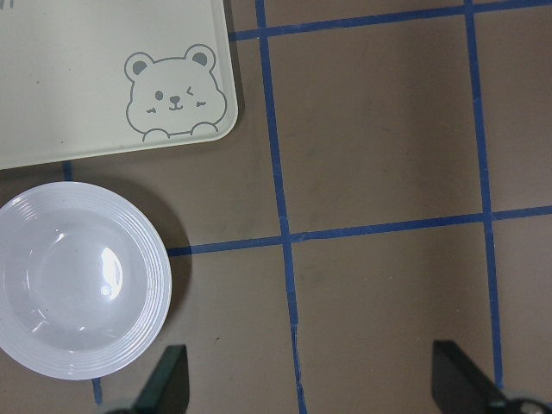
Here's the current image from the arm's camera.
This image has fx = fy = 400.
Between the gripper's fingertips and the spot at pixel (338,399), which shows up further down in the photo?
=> the spot at pixel (338,399)
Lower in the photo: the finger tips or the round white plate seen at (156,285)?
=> the finger tips
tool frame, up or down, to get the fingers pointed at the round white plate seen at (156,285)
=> down
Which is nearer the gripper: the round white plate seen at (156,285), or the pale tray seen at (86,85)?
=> the round white plate
